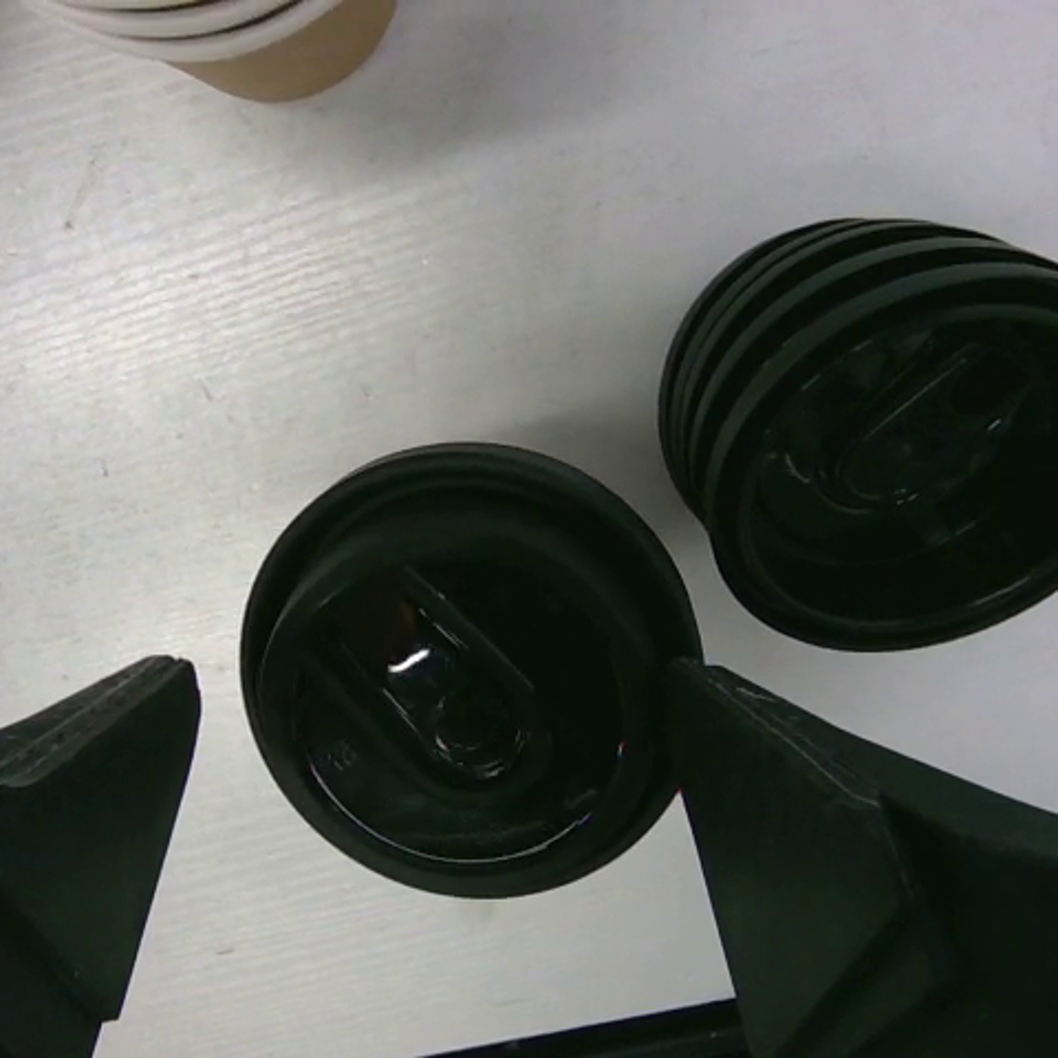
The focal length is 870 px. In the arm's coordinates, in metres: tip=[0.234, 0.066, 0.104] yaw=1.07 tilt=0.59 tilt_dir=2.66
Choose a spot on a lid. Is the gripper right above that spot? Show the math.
Lid: at (468, 618)
Where the gripper would land: (414, 635)
Gap right in the image ≈ 0.009 m
Gap up in the image ≈ 0.011 m
Image right, in the arm's axes = (cos(yaw), sin(yaw)) = (cos(1.07), sin(1.07)) = (0.480, 0.877)
Image up, in the arm's axes = (-sin(yaw), cos(yaw)) = (-0.877, 0.480)
Move = gap right · image right + gap up · image up = 0.009 · (0.480, 0.877) + 0.011 · (-0.877, 0.480) = (-0.005, 0.013) m
New position = tip + move = (0.234, 0.066) + (-0.005, 0.013) = (0.229, 0.079) m
Distance to move = √((-0.005)² + 0.013²) = 0.014 m
Lined up (within 0.02 m)? 0.014 < 0.02, so yes
